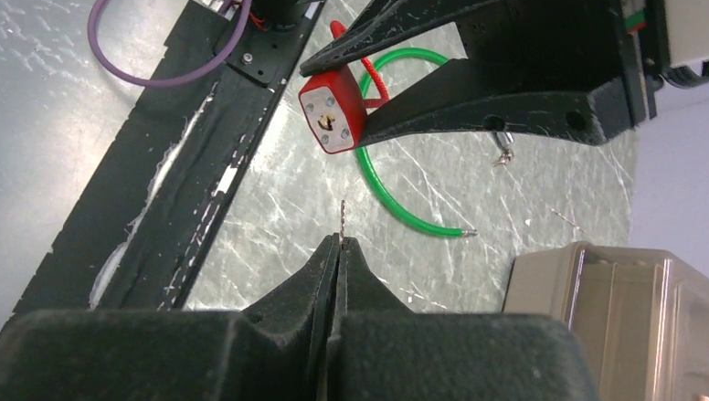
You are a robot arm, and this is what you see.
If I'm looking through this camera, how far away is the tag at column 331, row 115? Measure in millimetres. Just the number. 173
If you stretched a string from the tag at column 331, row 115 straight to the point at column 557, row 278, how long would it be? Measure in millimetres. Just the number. 463
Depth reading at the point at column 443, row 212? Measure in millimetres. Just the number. 562
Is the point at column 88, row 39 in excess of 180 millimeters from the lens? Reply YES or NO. YES
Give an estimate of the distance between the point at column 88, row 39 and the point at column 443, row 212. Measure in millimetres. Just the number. 458
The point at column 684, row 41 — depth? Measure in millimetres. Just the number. 114
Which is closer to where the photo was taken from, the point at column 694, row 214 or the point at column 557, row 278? point at column 557, row 278
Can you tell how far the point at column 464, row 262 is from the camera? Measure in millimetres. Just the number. 567
